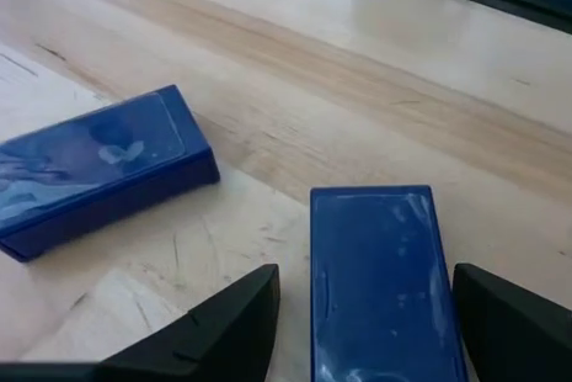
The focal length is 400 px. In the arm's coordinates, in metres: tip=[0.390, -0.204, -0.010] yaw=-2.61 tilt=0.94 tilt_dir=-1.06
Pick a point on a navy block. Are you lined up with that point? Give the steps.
Navy block: at (385, 296)
Spot straight below the gripper: (370, 277)
Error right in the image ~ 0.002 m
Error up in the image ~ -0.010 m
Image right, in the arm's axes = (cos(yaw), sin(yaw)) = (cos(-2.61), sin(-2.61)) = (-0.862, -0.507)
Image up, in the arm's axes = (-sin(yaw), cos(yaw)) = (0.507, -0.862)
Move = error right * image right + error up * image up = 0.002 * (-0.862, -0.507) + (-0.010) * (0.507, -0.862) = (-0.007, 0.008) m
Goal = tip + move = (0.390, -0.204) + (-0.007, 0.008) = (0.383, -0.196) m
Distance to move = sqrt((-0.007)**2 + 0.008**2) = 0.011 m
Lined up (within 0.02 m)? 0.011 < 0.02, so yes
